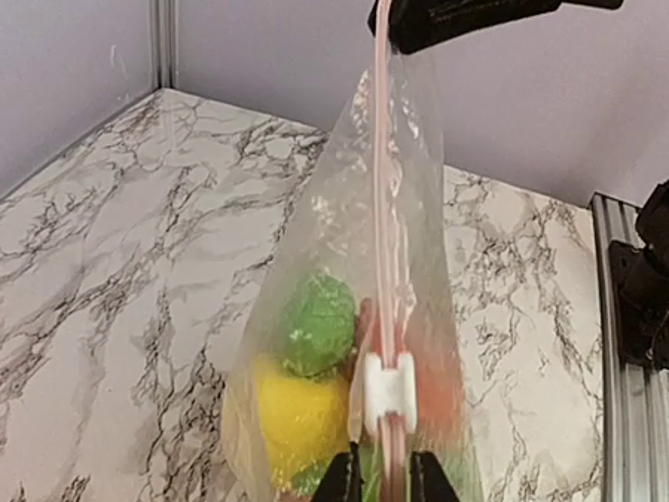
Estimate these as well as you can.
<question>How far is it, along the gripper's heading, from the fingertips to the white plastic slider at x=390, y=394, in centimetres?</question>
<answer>1.4 centimeters</answer>
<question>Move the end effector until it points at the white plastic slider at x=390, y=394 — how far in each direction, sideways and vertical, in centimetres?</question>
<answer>right by 0.1 centimeters / up by 0.9 centimeters</answer>
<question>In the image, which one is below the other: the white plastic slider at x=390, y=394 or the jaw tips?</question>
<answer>the jaw tips</answer>
